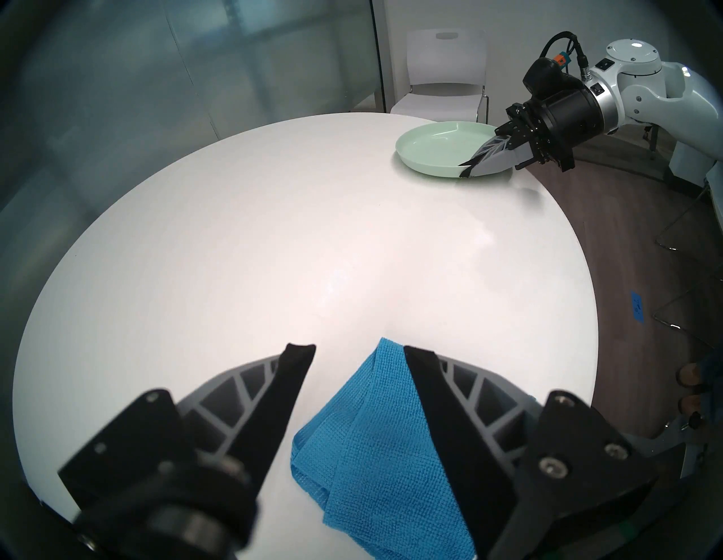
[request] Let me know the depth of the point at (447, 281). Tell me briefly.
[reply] The point at (447, 281) sits about 26.8 centimeters away.
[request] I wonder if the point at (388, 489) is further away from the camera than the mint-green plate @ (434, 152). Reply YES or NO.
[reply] NO
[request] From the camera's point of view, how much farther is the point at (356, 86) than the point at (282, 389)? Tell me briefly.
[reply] Around 140.7 centimeters, I think.
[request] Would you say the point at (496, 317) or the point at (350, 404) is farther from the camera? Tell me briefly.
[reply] Probably the point at (496, 317).
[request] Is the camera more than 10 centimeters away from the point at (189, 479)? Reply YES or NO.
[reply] NO
